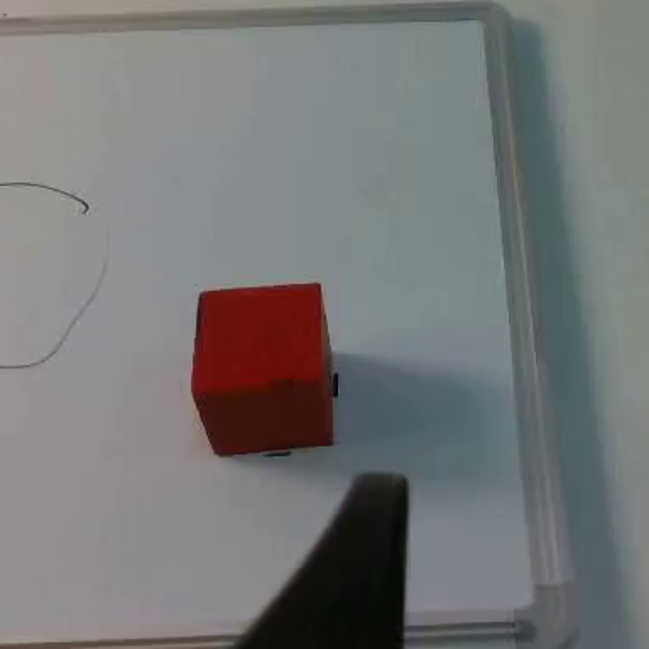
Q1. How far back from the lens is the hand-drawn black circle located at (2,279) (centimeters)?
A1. 48.9 centimeters

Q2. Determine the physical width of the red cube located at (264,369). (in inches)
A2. 2.0 inches

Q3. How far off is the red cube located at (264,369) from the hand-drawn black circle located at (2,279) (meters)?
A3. 0.179 meters

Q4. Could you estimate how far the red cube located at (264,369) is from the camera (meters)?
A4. 0.385 meters

